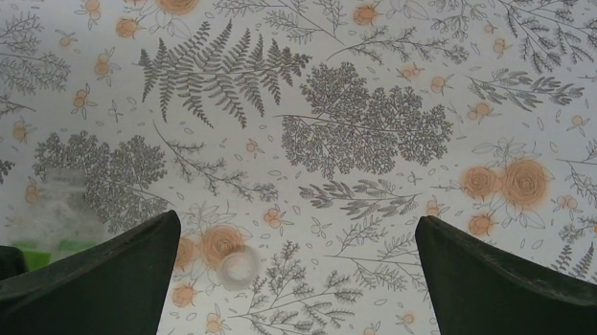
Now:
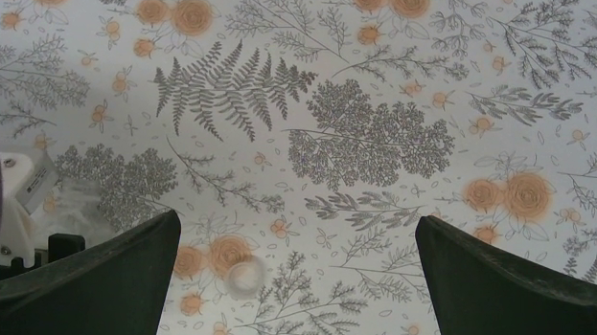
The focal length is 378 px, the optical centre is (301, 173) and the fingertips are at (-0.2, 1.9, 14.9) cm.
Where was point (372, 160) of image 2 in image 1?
[368, 147]
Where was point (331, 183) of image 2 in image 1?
[325, 171]
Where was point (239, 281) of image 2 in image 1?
[232, 272]
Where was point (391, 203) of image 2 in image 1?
[387, 191]
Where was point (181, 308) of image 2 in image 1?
[173, 300]
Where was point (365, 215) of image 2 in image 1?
[361, 204]
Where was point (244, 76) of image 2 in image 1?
[235, 58]
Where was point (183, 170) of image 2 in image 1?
[172, 158]
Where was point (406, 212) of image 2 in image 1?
[403, 200]
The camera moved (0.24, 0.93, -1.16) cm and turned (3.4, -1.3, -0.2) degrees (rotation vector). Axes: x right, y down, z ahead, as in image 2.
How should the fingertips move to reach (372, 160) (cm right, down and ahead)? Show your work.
In image 1: (368, 147)
Lens distortion: small
Without the rotation = (368, 147) rotated by (-3.4, 1.3, 0.2) degrees = (377, 170)
Disparity in y = 170 - 160 = 10 px
Pixels from centre = 170 - 173 = -3 px
Depth = (focal length * move down - pixels from centre * move ahead) / disparity = (378 * 0.93 - (-3) * (-1.16)) / 10 = (351.54 - 3.48) / 10 = 348.06 / 10 = 34.8 cm
Right of the camera = (x - centre x) * depth / focal length = (372 - 301) * 34.8 / 378 = 6.5 cm
Down from the camera = (y - centre y) * depth / focal length = (160 - 173) * 34.8 / 378 = -1.2 cm
Offset = (right, down, depth) - fingertips = (6.5, -1.2, 34.8) - (-0.2, 1.9, 14.9) = (6.7, -3.1, 19.9) cm
Between the fingers? no
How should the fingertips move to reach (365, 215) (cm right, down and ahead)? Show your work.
In image 1: (361, 204)
Lens distortion: small
Without the rotation = (361, 204) rotated by (-3.4, 1.3, 0.2) degrees = (370, 227)
Disparity in y = 227 - 215 = 12 px
Pixels from centre = 227 - 173 = 54 px
Depth = (focal length * move down - pixels from centre * move ahead) / disparity = (378 * 0.93 - 54 * (-1.16)) / 12 = (351.54 - (-62.64)) / 12 = 414.18 / 12 = 34.5 cm
Right of the camera = (x - centre x) * depth / focal length = (365 - 301) * 34.5 / 378 = 5.8 cm
Down from the camera = (y - centre y) * depth / focal length = (215 - 173) * 34.5 / 378 = 3.8 cm
Offset = (right, down, depth) - fingertips = (5.8, 3.8, 34.5) - (-0.2, 1.9, 14.9) = (6.0, 1.9, 19.6) cm
Between the fingers? no
